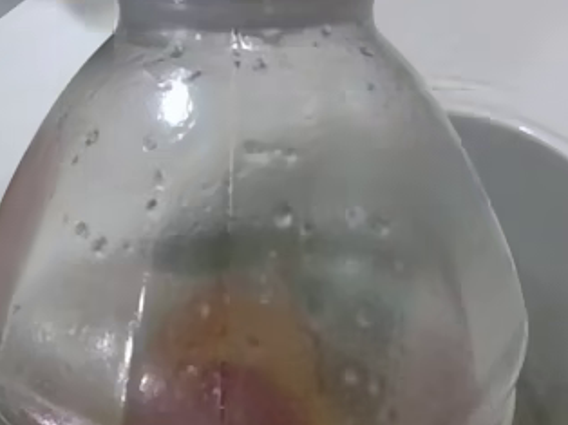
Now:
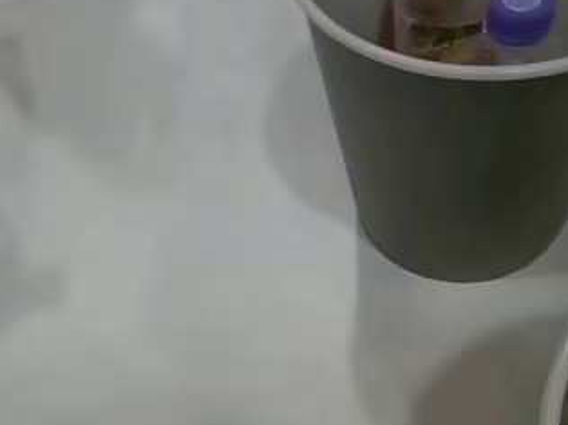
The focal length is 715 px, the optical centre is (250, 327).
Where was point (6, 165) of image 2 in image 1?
out of view
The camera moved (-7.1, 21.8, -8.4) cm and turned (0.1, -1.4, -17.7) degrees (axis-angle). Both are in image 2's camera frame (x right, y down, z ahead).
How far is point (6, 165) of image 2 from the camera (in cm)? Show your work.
Same point in image 1: out of view, so can't triangulate
Estimated depth ≈ 62.7 cm
